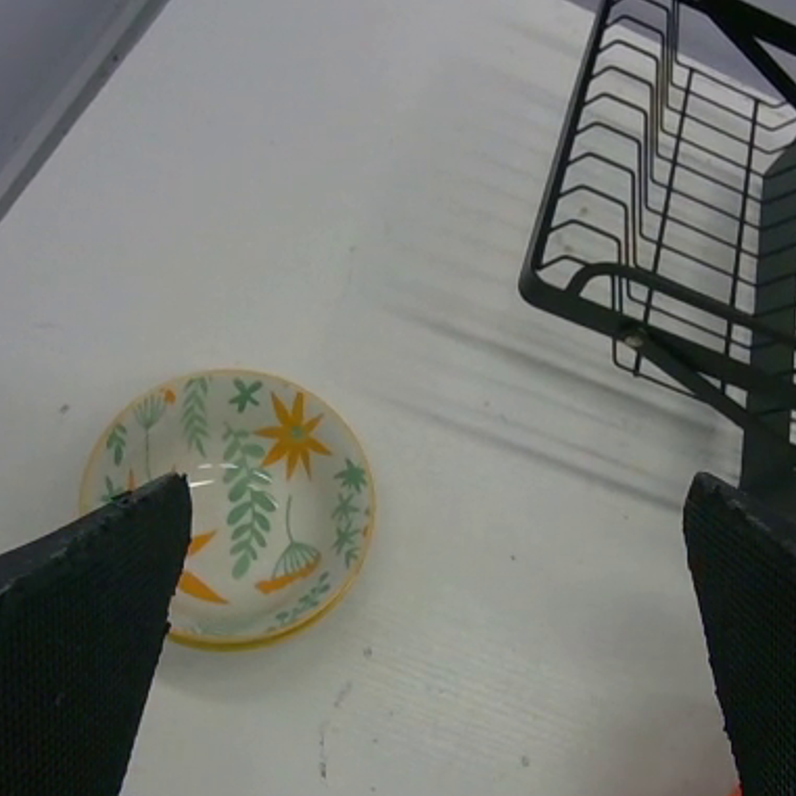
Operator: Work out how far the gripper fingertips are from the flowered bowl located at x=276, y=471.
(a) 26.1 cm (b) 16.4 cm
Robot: a
